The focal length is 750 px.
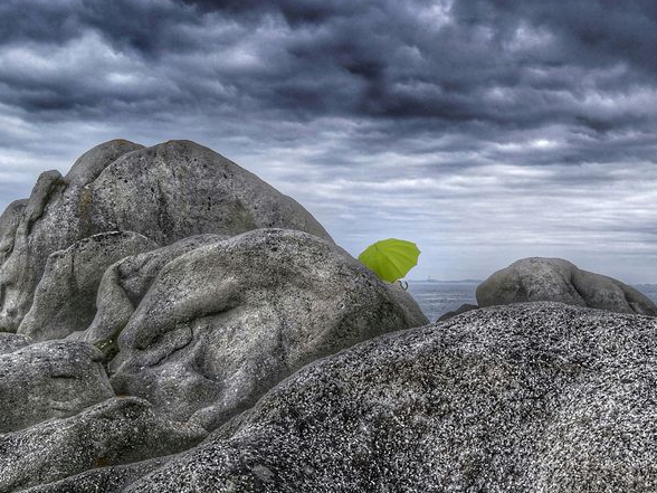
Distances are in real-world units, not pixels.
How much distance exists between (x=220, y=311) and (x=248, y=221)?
904cm

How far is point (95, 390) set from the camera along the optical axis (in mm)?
17028

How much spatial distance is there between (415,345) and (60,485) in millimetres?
5684

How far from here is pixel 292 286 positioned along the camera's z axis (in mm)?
18372

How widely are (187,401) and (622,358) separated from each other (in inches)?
381

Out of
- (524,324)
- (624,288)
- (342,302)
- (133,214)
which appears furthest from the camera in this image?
(624,288)

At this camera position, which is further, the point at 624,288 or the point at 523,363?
the point at 624,288

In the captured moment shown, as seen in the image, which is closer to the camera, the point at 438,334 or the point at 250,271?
the point at 438,334

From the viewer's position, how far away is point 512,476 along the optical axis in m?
10.0

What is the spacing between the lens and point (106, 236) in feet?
84.0

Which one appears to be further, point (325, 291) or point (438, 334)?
point (325, 291)

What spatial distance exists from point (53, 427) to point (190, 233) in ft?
44.4

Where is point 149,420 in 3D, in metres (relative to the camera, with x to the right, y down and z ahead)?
(-3.24, 3.15, 14.07)

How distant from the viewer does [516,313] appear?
1263 cm

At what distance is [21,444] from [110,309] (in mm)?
8212

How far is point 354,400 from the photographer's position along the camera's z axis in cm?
1158

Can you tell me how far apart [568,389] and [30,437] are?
9.26m

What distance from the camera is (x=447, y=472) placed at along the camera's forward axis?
10359mm

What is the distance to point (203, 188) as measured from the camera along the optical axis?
2736 centimetres

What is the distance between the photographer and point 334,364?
12.5 m

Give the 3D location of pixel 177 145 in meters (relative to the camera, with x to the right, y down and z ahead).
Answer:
(-5.55, -3.71, 27.78)

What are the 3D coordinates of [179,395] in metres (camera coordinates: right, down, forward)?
(-3.29, 3.28, 17.10)

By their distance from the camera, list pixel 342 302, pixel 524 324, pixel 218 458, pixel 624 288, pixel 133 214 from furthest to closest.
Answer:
pixel 624 288 → pixel 133 214 → pixel 342 302 → pixel 524 324 → pixel 218 458
